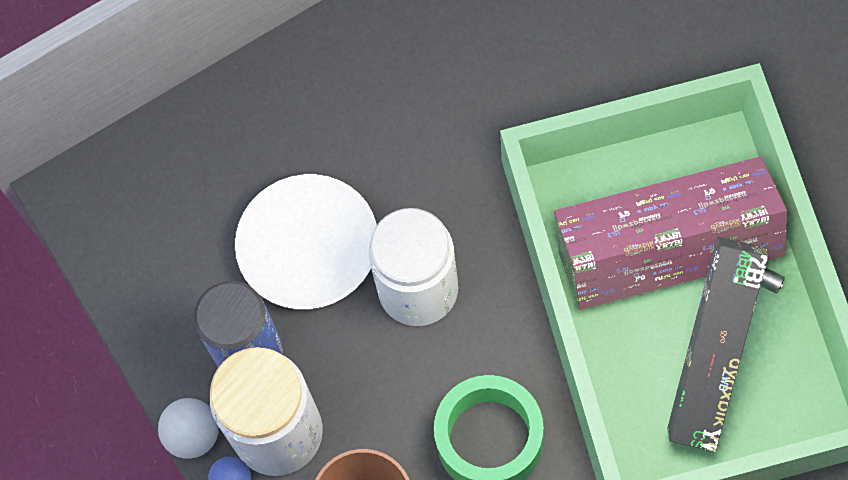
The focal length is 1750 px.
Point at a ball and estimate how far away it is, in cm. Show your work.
Position in the image: (188, 428)
Opposite edges: (176, 401), (198, 455)
Size in pixels = sqrt((198 - 176)**2 + (455 - 401)**2) = 58 px
Physical size ~ 5.4 cm
Depth = focal length * physical size / size in pixels = 1750 * 5.4 / 58 = 162.9 cm
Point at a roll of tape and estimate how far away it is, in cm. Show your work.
Position in the image: (489, 393)
Opposite edges: (434, 427), (542, 427)
Size in pixels = 542 - 434 = 108 px
Physical size ~ 9.9 cm
Depth = focal length * physical size / size in pixels = 1750 * 9.9 / 108 = 160.4 cm
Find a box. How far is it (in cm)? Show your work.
Position in the image: (667, 231)
Opposite edges: (562, 261), (783, 203)
Size in pixels = sqrt((783 - 562)**2 + (261 - 203)**2) = 228 px
Physical size ~ 21.2 cm
Depth = focal length * physical size / size in pixels = 1750 * 21.2 / 228 = 162.7 cm
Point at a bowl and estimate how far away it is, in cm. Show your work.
Position in the image: (305, 241)
Opposite edges: (295, 308), (313, 175)
Size in pixels = sqrt((313 - 295)**2 + (308 - 175)**2) = 134 px
Physical size ~ 13.7 cm
Depth = focal length * physical size / size in pixels = 1750 * 13.7 / 134 = 178.9 cm
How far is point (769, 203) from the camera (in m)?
1.625
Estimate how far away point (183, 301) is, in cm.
172.1
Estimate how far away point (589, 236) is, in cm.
162.9
